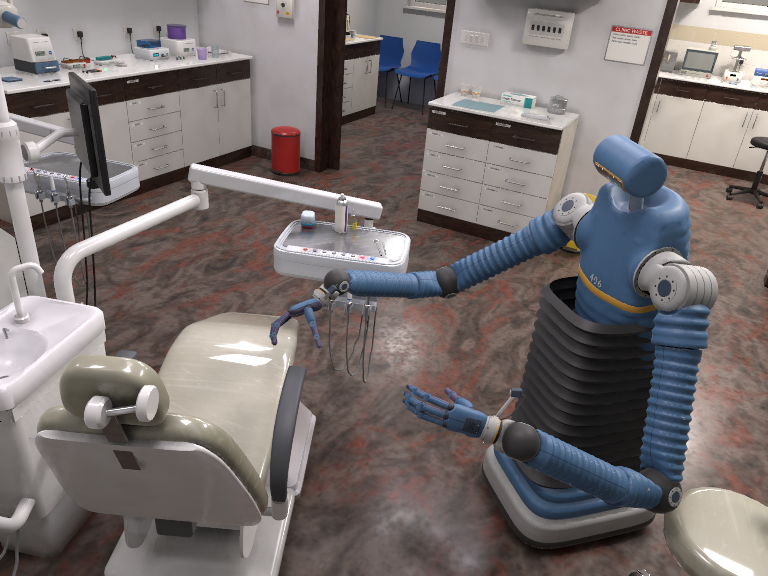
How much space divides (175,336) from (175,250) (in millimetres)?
993

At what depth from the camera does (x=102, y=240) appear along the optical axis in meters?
2.088

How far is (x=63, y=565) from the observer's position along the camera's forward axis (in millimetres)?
1906

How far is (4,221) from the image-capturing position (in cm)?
403.4

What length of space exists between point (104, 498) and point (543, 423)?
130.3 centimetres

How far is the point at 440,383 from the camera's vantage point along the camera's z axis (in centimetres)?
287.8

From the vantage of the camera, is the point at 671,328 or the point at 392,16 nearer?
the point at 671,328

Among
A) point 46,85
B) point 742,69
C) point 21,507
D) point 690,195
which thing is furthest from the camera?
point 742,69

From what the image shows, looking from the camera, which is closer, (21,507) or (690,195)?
(21,507)

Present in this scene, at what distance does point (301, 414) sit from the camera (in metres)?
2.474

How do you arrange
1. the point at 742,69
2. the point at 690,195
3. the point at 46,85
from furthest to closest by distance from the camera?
the point at 742,69
the point at 690,195
the point at 46,85

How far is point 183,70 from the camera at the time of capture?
4.661 m

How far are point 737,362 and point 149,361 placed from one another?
9.753 feet

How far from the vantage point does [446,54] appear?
448.8 cm

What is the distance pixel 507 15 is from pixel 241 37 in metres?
2.340

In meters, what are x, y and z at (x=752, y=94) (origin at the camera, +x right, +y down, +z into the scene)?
(3.580, -1.880, 5.989)

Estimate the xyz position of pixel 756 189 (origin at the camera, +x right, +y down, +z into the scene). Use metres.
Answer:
(3.416, -0.903, 5.652)

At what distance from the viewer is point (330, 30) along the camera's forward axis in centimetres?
494.4

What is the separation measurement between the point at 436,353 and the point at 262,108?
332.6cm

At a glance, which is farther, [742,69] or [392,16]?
[392,16]

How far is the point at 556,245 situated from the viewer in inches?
80.42

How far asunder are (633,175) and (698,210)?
4339mm

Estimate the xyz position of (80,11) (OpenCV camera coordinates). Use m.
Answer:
(-2.178, -1.984, 4.423)
